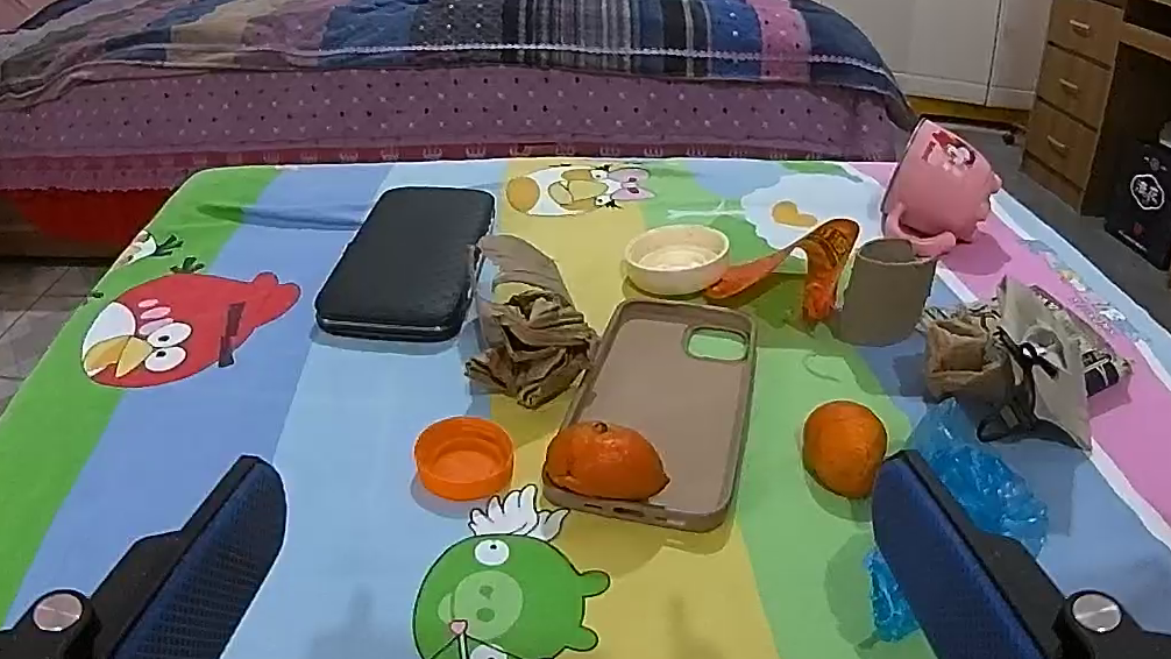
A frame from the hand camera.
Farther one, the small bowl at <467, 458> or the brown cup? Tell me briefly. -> The brown cup is farther.
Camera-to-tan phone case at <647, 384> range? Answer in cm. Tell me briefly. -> Roughly 33.5 centimeters from the viewpoint.
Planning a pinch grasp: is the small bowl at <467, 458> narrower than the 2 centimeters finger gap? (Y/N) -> N.
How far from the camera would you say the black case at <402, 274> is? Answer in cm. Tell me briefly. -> 39.5 centimeters from the camera.
